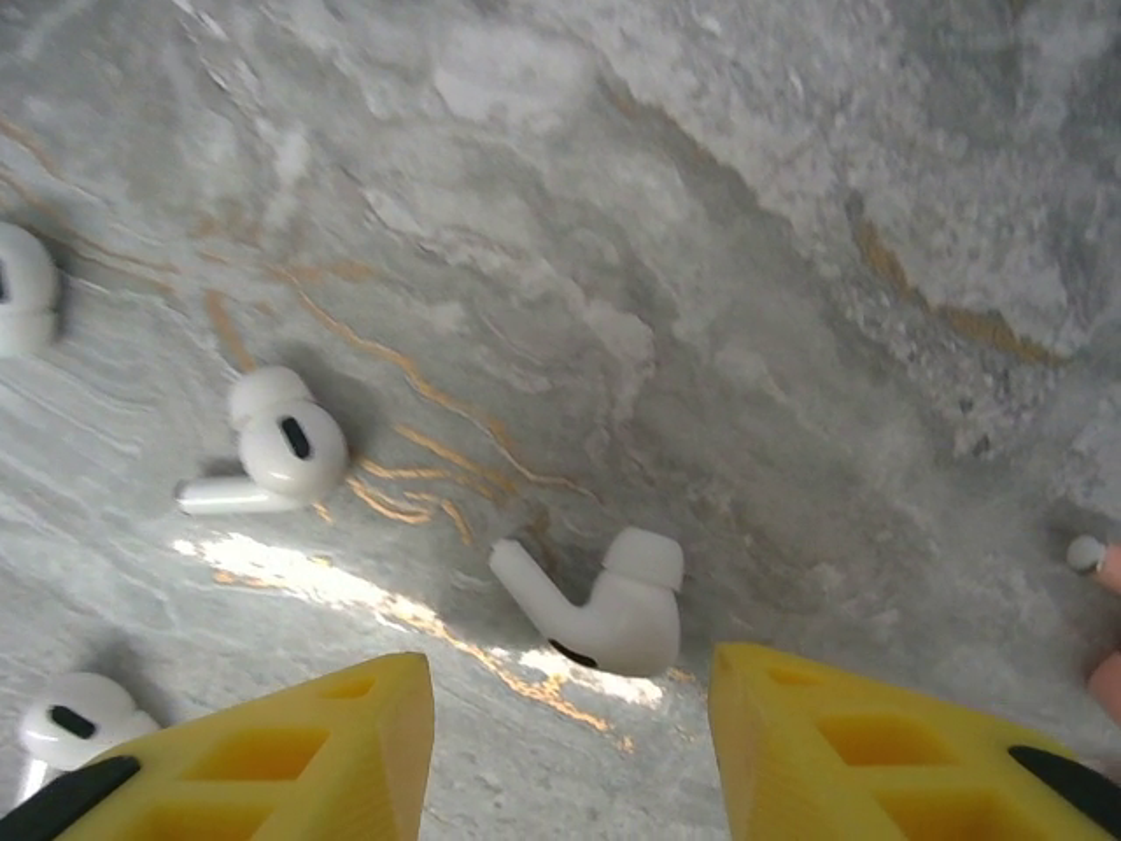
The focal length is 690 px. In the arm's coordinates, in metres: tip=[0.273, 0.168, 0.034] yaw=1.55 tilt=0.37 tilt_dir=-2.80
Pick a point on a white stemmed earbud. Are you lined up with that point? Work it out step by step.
White stemmed earbud: pixel (28, 275)
Spot straight below the gripper: (582, 636)
Offset right in the picture ≈ -0.089 m
Offset up in the picture ≈ 0.058 m
Picture right, in the arm's axes = (cos(yaw), sin(yaw)) = (cos(1.55), sin(1.55)) = (0.021, 1.000)
Picture up, in the arm's axes = (-sin(yaw), cos(yaw)) = (-1.000, 0.021)
Move = offset right · picture right + offset up · picture up = -0.089 · (0.021, 1.000) + 0.058 · (-1.000, 0.021) = (-0.060, -0.088) m
Goal = tip + move = (0.273, 0.168) + (-0.060, -0.088) = (0.213, 0.080) m
Length of the move = √((-0.060)² + (-0.088)²) = 0.107 m
Lined up (within 0.02 m)? 0.107 ≥ 0.02, so no
